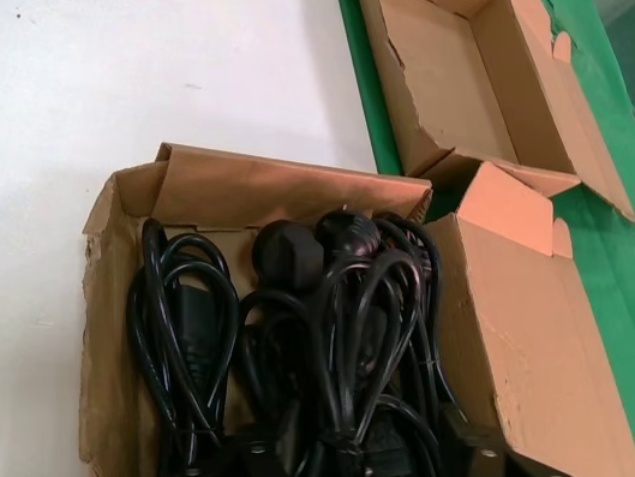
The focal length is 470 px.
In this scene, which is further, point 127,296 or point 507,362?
point 507,362

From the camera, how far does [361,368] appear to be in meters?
0.219

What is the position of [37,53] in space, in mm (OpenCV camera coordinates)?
(-151, -100, 262)

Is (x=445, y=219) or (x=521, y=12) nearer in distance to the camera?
(x=445, y=219)

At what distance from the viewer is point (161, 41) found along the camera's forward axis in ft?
1.011

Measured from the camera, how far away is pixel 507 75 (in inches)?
19.41

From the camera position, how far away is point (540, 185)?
40.9 cm

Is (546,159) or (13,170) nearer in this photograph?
(13,170)

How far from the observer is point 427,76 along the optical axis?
17.59 inches

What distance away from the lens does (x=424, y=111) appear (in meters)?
0.422

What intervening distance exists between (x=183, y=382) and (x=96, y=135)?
14.4cm

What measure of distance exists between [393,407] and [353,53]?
0.988 ft

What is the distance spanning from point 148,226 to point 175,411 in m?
0.085

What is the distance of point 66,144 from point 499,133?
15.69 inches

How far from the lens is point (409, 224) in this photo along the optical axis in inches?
11.48

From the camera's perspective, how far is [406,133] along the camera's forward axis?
0.355m

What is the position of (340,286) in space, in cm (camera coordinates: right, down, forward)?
(1.1, 2.3, 23.0)

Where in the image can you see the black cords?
(319, 346)
